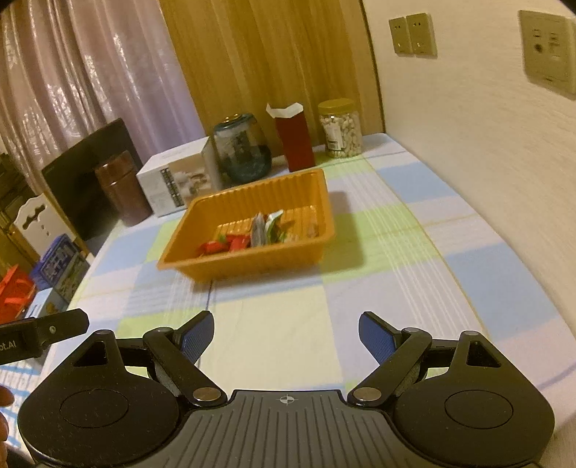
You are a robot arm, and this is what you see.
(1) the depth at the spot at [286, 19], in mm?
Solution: It's about 540 millimeters away.
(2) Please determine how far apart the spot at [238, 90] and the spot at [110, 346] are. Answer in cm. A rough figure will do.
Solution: Just about 72 centimeters.
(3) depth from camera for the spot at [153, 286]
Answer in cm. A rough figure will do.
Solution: The depth is 45 centimeters.
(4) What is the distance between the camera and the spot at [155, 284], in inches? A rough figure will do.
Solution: The spot at [155, 284] sits about 18 inches away.
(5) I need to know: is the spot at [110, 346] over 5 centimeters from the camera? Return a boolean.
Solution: True
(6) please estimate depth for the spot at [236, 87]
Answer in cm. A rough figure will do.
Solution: The spot at [236, 87] sits about 64 centimeters away.
